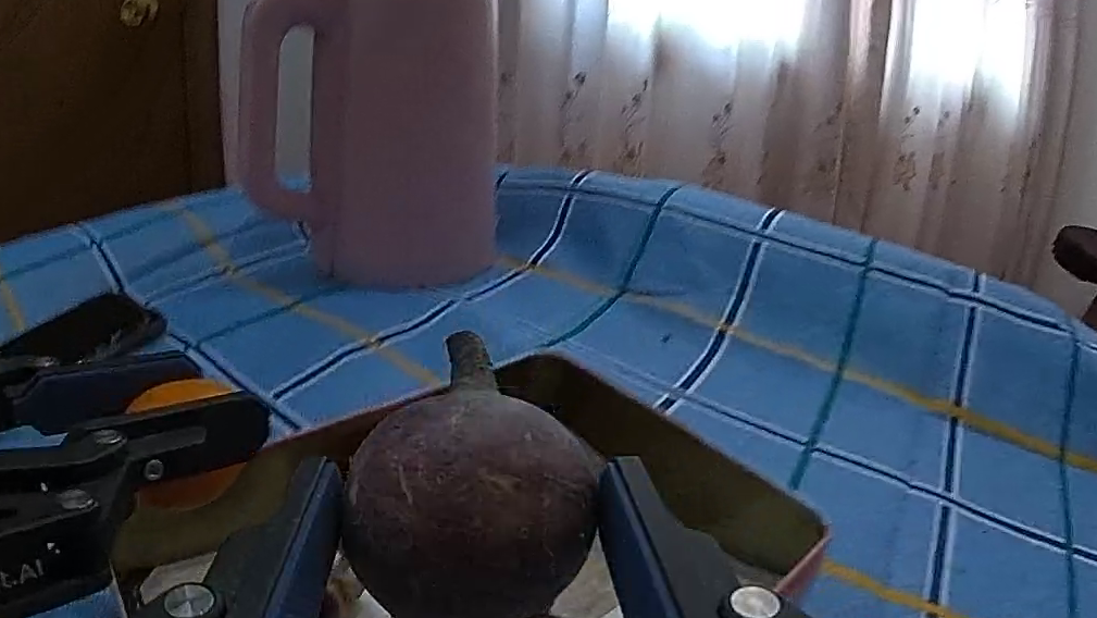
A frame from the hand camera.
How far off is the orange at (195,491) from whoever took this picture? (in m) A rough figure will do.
The camera is 0.16 m from the orange at (195,491).
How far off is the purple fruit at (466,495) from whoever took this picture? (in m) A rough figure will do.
The camera is 0.10 m from the purple fruit at (466,495).
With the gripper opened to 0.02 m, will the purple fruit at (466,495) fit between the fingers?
no
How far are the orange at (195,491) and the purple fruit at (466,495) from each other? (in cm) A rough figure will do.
roughly 9 cm
